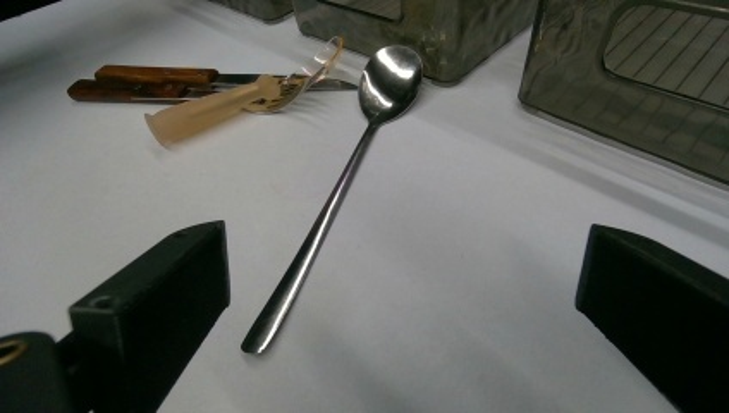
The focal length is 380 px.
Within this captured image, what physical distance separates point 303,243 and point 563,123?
14.3 centimetres

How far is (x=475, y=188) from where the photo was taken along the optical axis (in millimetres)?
170

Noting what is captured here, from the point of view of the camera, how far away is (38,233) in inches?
7.61

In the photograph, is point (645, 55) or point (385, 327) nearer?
point (385, 327)

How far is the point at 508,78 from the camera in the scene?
22.0 centimetres

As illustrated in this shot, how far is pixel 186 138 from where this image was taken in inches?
8.96

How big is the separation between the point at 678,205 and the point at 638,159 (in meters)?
0.028

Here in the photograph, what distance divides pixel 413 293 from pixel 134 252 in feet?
0.430

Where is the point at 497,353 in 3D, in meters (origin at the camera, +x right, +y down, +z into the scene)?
(0.044, 0.049, 0.123)

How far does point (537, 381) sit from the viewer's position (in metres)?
0.116

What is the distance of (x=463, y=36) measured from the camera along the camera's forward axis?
20.4 centimetres

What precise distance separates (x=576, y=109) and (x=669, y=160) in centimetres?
4.4

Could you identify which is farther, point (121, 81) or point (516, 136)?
point (121, 81)

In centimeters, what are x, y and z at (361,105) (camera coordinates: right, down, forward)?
(-0.1, -5.7, 21.3)

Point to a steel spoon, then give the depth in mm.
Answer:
[336, 195], 179 mm

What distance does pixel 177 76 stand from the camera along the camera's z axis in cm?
25.8

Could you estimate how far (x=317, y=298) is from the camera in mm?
146

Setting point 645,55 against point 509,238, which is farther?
point 645,55
